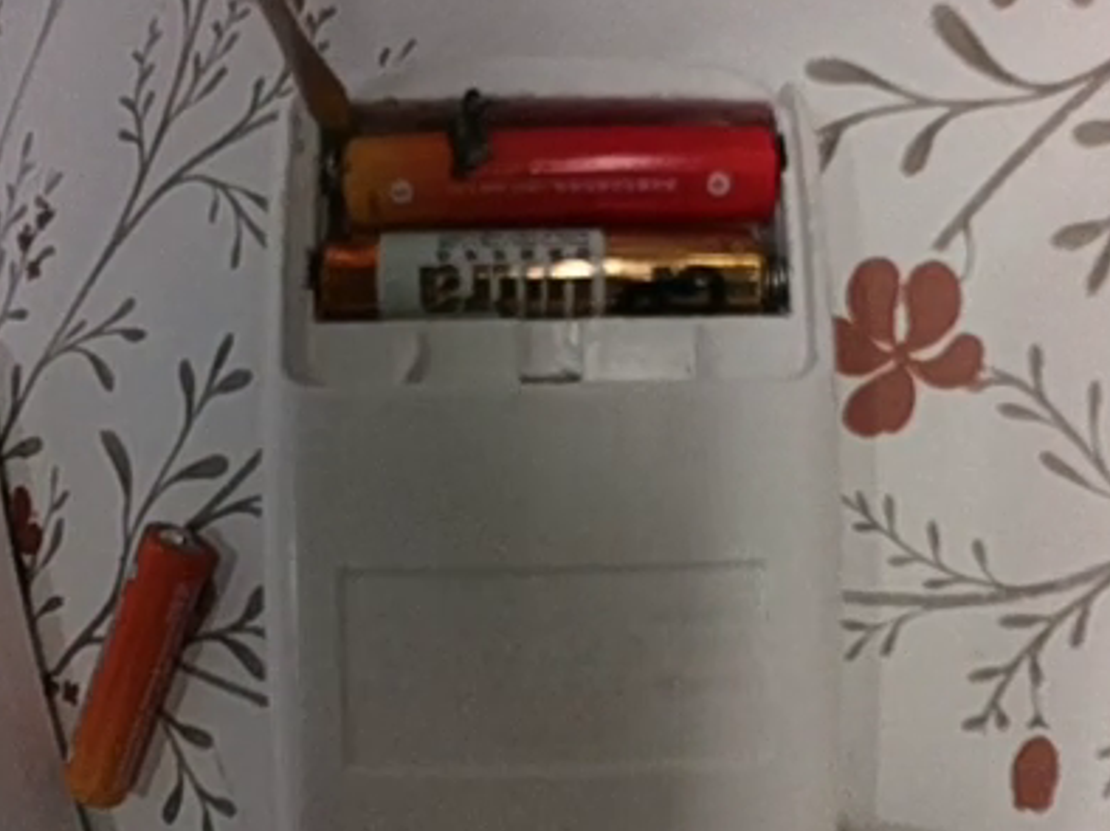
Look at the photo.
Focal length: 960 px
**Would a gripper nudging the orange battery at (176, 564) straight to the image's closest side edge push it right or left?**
Left

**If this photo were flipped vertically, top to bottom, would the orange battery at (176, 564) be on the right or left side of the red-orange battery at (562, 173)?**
Left

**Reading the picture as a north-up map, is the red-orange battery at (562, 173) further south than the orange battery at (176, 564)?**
No

